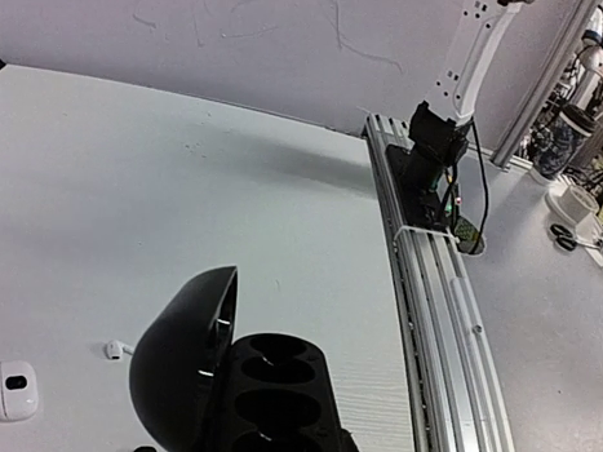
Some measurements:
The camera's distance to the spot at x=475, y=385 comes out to 45 cm.
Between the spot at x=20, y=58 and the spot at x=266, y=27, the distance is 49 cm.
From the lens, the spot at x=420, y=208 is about 66 cm away.
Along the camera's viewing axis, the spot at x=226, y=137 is 68 cm out.
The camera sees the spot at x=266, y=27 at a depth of 70 cm.
